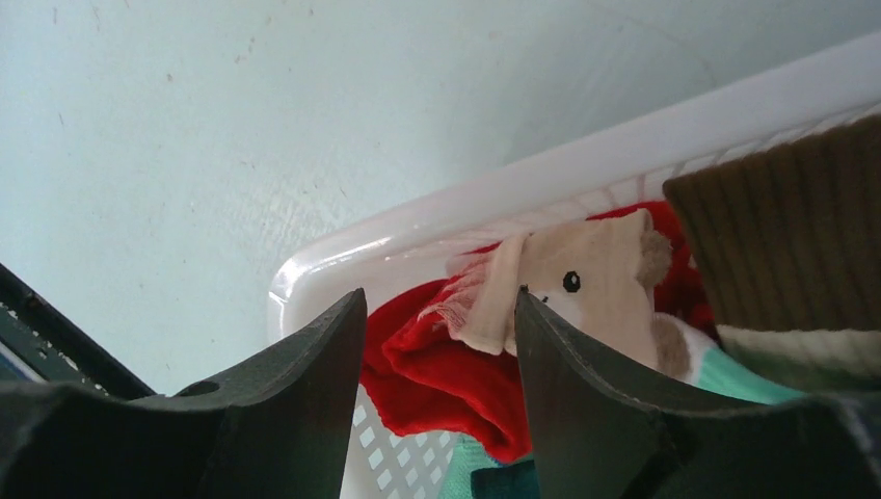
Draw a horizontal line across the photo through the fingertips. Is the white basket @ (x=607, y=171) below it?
no
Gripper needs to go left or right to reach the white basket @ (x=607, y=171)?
right
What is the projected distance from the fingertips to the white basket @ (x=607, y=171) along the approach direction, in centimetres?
1.1 cm
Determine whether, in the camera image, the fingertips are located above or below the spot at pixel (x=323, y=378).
above
